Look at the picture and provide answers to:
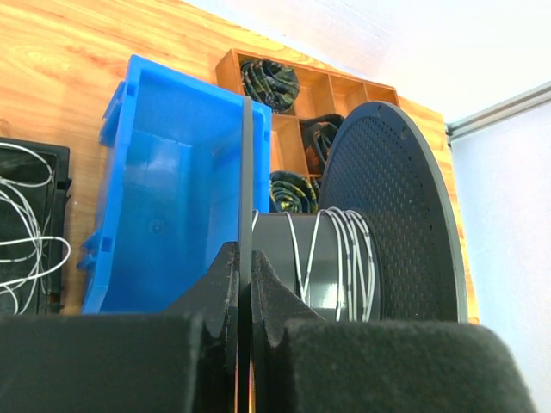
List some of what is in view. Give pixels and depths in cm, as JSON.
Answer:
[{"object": "black spool", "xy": [392, 206], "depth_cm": 15.9}]

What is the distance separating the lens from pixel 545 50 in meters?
0.686

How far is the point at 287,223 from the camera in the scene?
186 millimetres

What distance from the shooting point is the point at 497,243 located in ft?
2.714

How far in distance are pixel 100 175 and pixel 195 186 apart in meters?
0.111

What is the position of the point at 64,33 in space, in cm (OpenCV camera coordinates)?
(-23.7, -19.5, 39.9)

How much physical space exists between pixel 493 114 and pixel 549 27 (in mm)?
238

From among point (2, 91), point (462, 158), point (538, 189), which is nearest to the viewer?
point (2, 91)

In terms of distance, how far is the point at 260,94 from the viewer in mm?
483

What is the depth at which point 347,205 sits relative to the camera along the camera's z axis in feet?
0.680

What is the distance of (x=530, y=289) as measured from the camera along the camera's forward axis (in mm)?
765

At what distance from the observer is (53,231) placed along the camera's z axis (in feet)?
0.909

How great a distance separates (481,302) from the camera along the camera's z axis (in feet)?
2.728

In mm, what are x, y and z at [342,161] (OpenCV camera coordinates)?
(38, -26, 220)

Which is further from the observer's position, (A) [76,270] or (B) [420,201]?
(A) [76,270]

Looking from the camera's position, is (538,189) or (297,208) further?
(538,189)

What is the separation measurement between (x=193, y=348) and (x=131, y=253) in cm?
38.0

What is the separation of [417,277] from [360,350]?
0.372 ft
